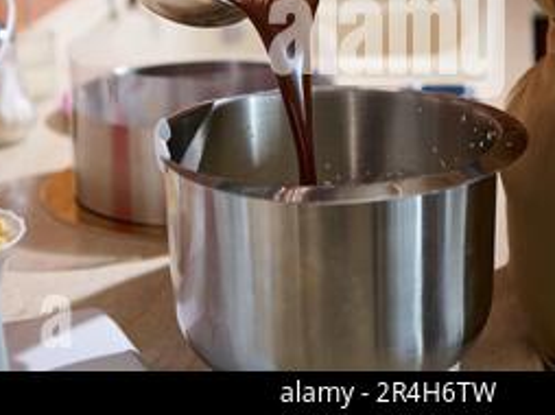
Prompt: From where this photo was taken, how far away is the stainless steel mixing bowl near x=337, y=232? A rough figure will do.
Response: About 108 centimeters.

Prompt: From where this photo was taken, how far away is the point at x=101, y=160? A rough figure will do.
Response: About 156 centimeters.

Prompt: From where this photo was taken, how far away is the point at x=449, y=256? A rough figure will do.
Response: About 112 centimeters.

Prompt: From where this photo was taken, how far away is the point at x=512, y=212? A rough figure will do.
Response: About 127 centimeters.

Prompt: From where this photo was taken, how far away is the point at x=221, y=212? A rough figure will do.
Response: About 110 centimeters.

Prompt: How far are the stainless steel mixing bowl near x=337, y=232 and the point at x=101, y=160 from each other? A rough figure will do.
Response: Around 52 centimeters.

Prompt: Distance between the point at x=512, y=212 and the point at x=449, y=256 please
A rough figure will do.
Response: It's about 16 centimeters.

